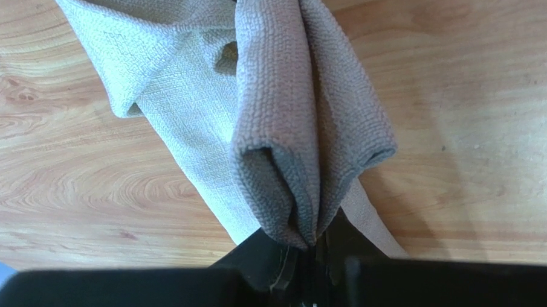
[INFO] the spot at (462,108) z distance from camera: 14.7 cm
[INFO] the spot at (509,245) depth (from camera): 20.5 cm
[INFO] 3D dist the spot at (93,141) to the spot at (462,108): 21.4 cm
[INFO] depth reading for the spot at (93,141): 25.3 cm
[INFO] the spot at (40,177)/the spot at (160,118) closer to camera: the spot at (160,118)
